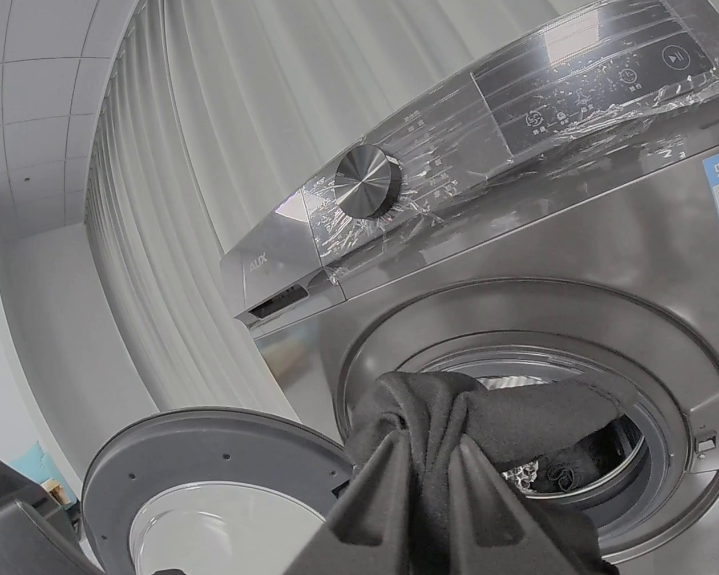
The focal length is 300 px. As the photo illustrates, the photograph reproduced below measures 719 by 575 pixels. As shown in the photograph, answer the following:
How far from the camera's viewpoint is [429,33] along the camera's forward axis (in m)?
0.549

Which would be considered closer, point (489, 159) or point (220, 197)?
point (489, 159)

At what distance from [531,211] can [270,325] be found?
1.102 ft

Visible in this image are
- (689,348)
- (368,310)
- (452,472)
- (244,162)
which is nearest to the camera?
(452,472)

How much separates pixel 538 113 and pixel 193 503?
1.689 ft

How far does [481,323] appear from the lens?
0.235 m

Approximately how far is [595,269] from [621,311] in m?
0.041

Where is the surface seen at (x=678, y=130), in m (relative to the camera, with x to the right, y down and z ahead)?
(0.190, -0.098, 0.101)

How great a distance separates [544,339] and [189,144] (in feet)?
4.719

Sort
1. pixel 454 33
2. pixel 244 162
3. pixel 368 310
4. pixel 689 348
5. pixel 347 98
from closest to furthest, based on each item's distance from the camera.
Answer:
pixel 689 348, pixel 368 310, pixel 454 33, pixel 347 98, pixel 244 162

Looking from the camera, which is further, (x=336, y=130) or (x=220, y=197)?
(x=220, y=197)

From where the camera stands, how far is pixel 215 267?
1.239 m

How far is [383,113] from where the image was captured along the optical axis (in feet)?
2.202

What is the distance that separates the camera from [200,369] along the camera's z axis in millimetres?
1678

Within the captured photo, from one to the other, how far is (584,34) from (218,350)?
1.643 meters

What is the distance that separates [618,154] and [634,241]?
5.9 centimetres

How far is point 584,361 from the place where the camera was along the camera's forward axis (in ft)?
0.628

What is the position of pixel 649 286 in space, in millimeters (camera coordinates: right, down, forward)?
(194, 1, 142)

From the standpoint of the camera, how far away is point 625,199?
0.447 ft

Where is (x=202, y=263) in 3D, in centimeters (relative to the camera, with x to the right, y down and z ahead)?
(-70.7, -10.1, 129.4)

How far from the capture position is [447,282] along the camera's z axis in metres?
0.229

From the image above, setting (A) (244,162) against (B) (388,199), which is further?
(A) (244,162)

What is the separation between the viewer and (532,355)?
0.699 ft
